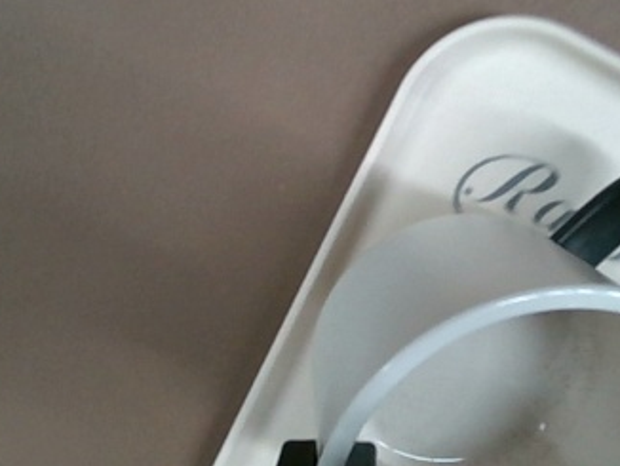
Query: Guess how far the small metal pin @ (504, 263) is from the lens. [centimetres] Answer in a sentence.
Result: I can't spot any small metal pin.
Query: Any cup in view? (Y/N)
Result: Y
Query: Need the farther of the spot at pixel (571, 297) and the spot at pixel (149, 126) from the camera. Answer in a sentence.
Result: The spot at pixel (149, 126) is further away.
